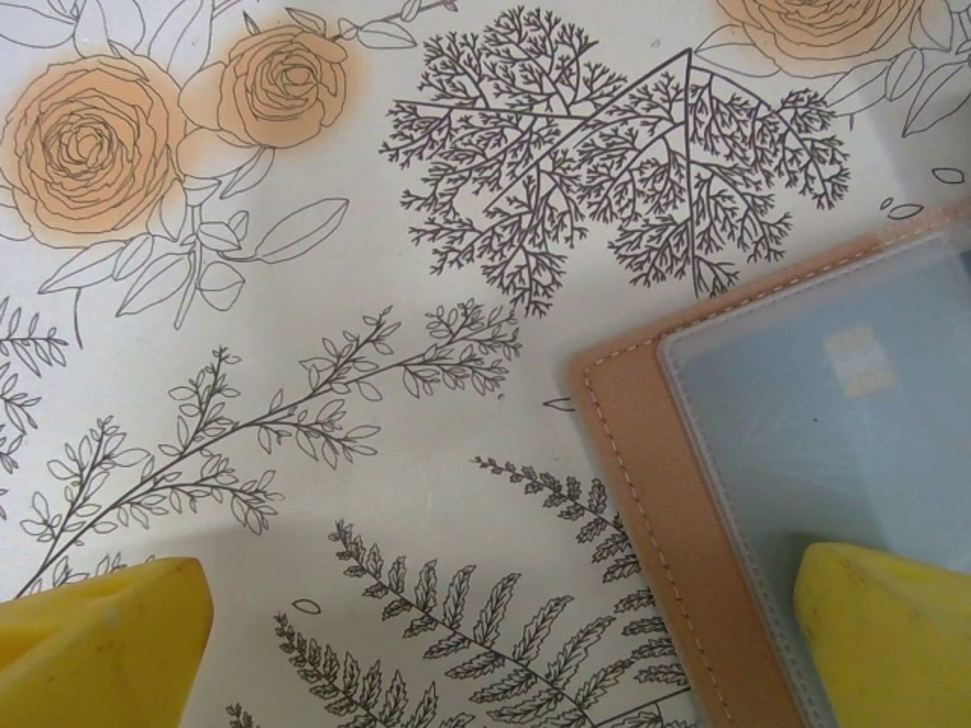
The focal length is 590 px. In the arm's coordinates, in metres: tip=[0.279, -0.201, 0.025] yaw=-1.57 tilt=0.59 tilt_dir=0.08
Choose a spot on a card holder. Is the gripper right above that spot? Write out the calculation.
Card holder: pixel (847, 342)
Where the gripper would land: (504, 566)
Error right in the image ≈ 0.061 m
Error up in the image ≈ 0.039 m
Image right, in the arm's axes = (cos(yaw), sin(yaw)) = (cos(-1.57), sin(-1.57)) = (0.001, -1.000)
Image up, in the arm's axes = (-sin(yaw), cos(yaw)) = (1.000, 0.001)
Move = error right × image right + error up × image up = 0.061 × (0.001, -1.000) + 0.039 × (1.000, 0.001) = (0.039, -0.061) m
Target = tip + move = (0.279, -0.201) + (0.039, -0.061) = (0.318, -0.262) m
Distance to move = √(0.039² + (-0.061)²) = 0.072 m
Lined up (within 0.02 m)? 0.072 ≥ 0.02, so no
